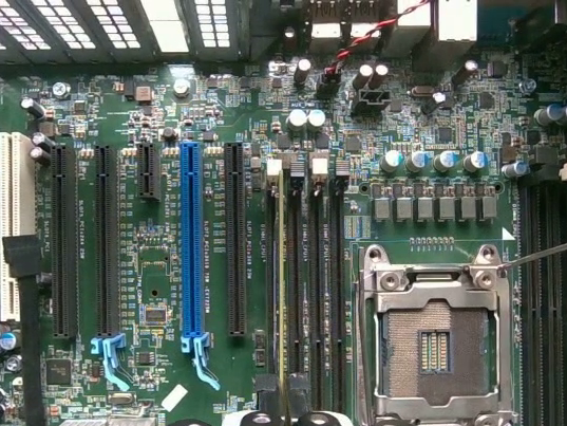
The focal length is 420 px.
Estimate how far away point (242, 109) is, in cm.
20.6
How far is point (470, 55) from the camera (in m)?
0.207
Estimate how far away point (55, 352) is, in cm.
20.4
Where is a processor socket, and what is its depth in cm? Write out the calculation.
Pixel: (436, 349)
Endpoints: (357, 347), (511, 347)
Apparent size = 511 - 357 = 154 px
Actual size ≈ 7.7 cm
Distance = focal length · actual size / apparent size = 420 · 7.7 / 154 = 21.0 cm
